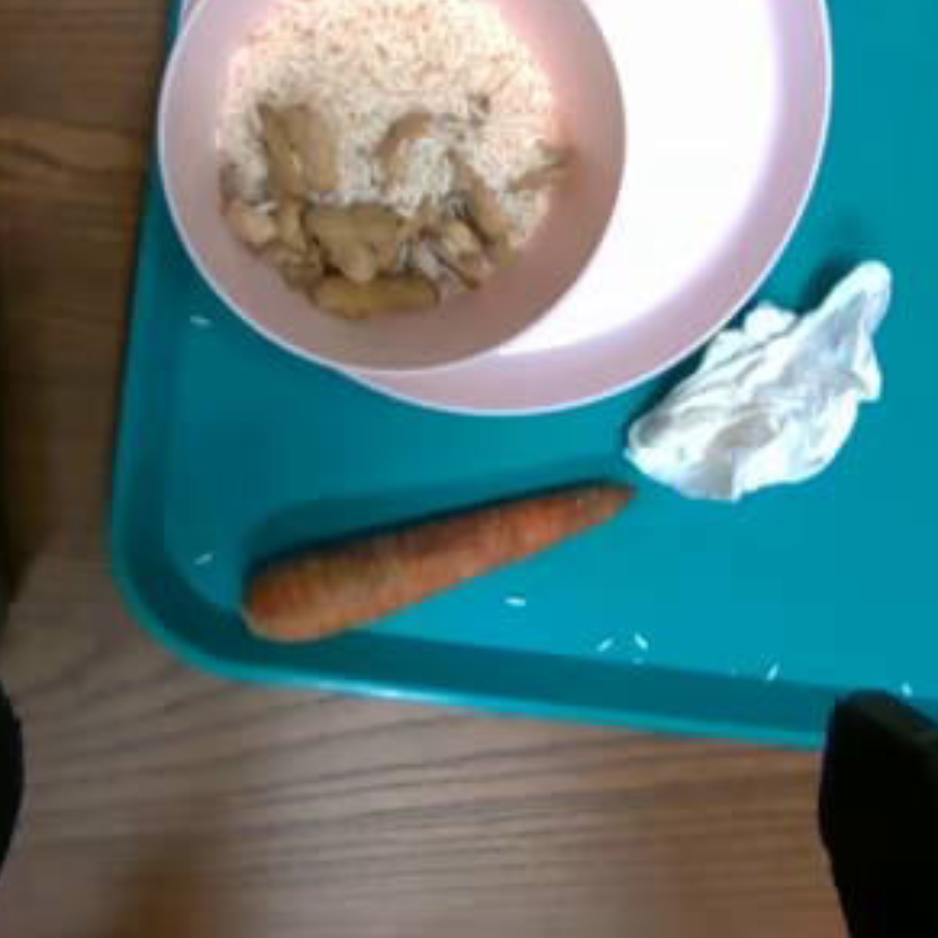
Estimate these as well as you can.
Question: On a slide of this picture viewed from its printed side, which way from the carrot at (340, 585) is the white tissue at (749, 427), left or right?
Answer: right

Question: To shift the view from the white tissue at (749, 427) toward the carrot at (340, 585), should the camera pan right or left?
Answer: left

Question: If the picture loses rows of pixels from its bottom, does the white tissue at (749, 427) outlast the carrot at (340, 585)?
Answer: yes

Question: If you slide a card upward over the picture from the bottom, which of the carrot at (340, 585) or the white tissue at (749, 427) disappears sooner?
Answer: the carrot

